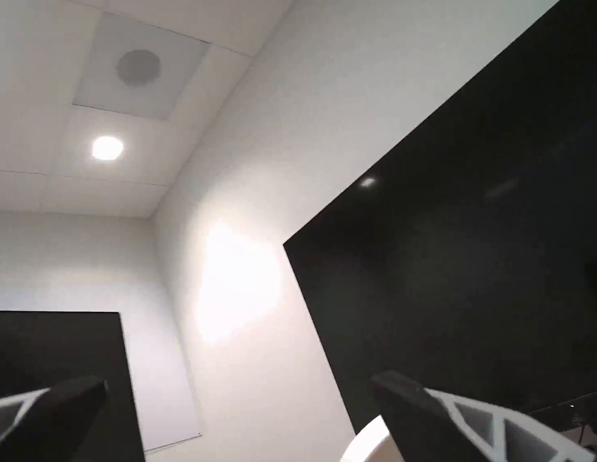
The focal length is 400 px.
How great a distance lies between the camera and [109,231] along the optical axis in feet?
9.857

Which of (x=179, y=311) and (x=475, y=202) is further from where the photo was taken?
(x=179, y=311)

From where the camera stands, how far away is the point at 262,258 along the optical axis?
7.194 ft

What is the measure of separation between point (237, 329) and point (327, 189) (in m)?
1.027

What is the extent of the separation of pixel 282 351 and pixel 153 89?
64.39 inches

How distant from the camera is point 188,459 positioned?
239.5 cm

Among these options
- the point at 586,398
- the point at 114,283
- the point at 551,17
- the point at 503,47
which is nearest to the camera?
the point at 586,398

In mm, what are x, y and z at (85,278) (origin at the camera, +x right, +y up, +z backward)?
(-1513, -314, -2655)

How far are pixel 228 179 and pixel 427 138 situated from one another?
4.492 ft

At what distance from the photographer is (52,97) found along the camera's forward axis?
1983 mm

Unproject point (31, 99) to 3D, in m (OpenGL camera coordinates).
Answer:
(-1.395, 0.732, -1.930)

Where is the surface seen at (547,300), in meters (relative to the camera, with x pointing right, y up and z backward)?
(0.688, -0.181, -1.097)

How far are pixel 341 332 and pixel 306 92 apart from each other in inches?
45.52

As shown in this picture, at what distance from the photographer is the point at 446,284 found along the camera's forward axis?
51.42 inches

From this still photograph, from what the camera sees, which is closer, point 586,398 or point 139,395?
point 586,398

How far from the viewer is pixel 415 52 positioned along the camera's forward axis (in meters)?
1.577

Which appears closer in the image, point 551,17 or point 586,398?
point 586,398

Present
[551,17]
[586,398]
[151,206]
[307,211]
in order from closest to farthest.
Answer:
[586,398], [551,17], [307,211], [151,206]

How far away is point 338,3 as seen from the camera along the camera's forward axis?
6.155 feet

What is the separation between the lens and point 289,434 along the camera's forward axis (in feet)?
6.534

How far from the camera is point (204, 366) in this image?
2.606 meters

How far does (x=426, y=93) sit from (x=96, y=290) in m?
2.394

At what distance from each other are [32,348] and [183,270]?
2.614 meters
